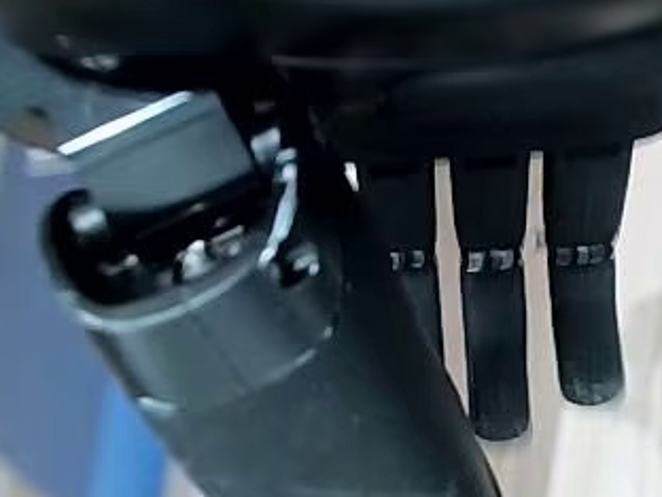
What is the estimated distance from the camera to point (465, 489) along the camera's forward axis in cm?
7.3

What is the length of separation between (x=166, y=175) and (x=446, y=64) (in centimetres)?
2.7

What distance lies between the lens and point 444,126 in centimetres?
7.0

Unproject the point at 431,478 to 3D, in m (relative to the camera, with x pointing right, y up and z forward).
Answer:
(0.011, -0.026, 0.070)

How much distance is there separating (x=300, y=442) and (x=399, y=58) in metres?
0.04

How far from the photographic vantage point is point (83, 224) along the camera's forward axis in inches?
2.55

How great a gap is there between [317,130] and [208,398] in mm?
28

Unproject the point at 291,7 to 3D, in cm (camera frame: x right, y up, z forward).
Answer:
(-0.3, 1.7, 5.0)

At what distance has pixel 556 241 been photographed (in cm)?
13.8

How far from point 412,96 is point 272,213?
18 mm

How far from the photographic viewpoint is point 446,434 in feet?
0.23

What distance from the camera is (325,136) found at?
7.1cm

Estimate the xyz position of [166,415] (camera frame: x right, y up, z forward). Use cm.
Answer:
(-1.6, -1.7, 6.3)

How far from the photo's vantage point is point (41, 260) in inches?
14.93

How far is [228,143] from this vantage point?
0.193ft

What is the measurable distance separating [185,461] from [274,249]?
0.03 metres

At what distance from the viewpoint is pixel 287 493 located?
6.7 cm
